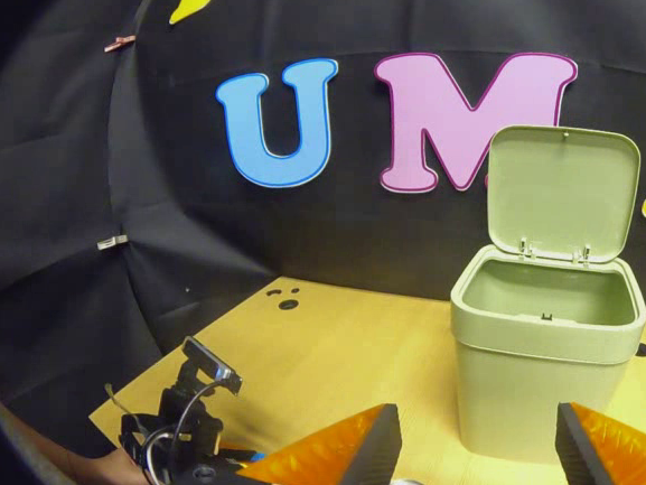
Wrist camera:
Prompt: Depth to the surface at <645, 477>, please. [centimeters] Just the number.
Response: 5

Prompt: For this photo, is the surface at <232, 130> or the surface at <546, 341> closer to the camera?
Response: surface at <546, 341>

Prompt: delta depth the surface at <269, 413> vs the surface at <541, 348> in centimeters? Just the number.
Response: 29

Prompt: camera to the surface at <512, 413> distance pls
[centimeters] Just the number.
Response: 31

